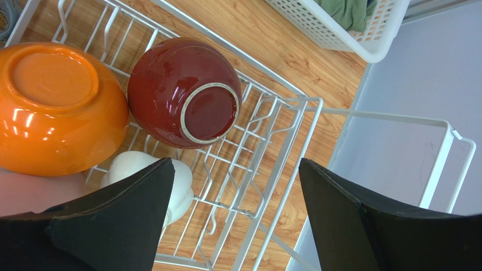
> Give the distance from the end effector fingertips to the small white bowl at pixel [127, 166]. I need it in inches.
5.1 inches
> Give the distance from the end effector fingertips to the orange bowl at pixel [56, 107]. I need it in inches.
5.2 inches
> Give the distance from the end effector fingertips to the dark red bowl at pixel [180, 90]. I need it in inches.
3.6 inches
